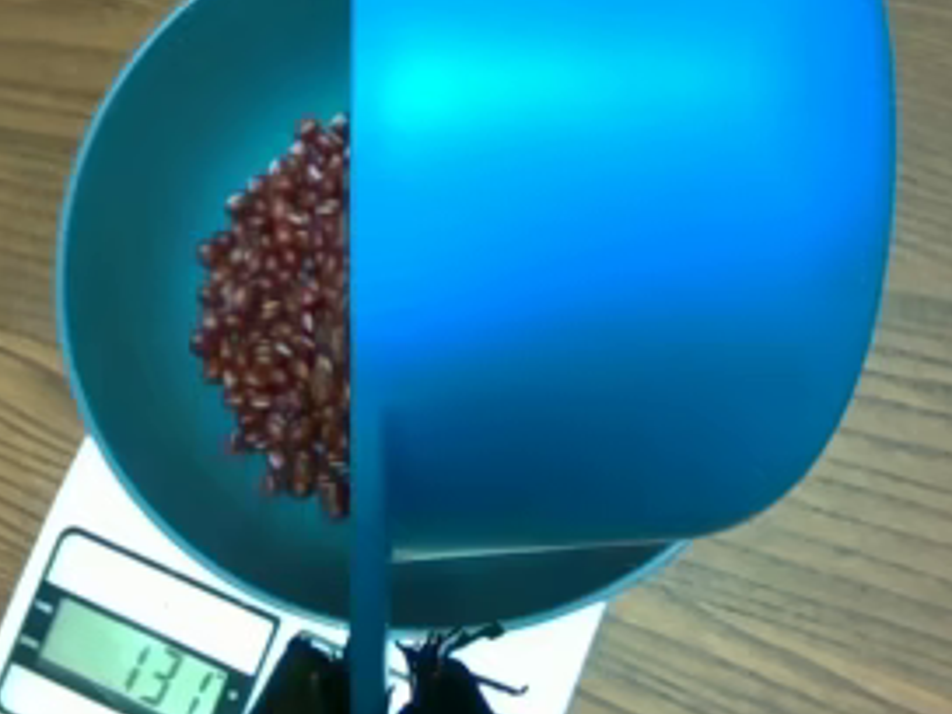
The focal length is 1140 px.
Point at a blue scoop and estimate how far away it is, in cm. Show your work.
Location: (628, 96)
Edge pixels: (355, 162), (890, 162)
Apparent span = 890 − 355 = 535 px
True span ≈ 4.6 cm
Distance from the camera = focal length × true span / apparent span = 1140 × 4.6 / 535 = 9.8 cm
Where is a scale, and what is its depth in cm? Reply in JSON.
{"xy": [138, 645], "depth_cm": 31.5}
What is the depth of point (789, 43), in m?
0.094
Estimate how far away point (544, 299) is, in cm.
9.1
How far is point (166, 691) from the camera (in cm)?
31.4
